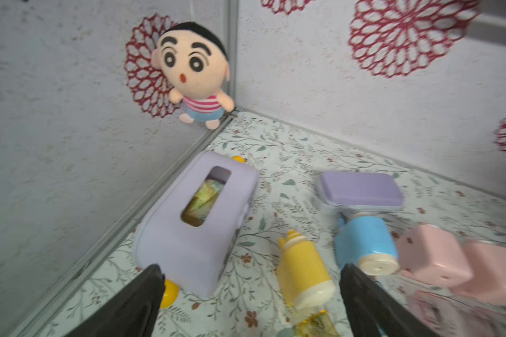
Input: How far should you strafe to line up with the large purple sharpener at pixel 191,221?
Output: left 3.3 in
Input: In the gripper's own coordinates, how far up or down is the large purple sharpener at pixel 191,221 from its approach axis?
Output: down 3.2 in
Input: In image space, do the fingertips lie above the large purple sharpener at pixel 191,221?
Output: no
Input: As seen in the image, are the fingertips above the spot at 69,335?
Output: yes
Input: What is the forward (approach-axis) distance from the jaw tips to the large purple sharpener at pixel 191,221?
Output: 4.9 in
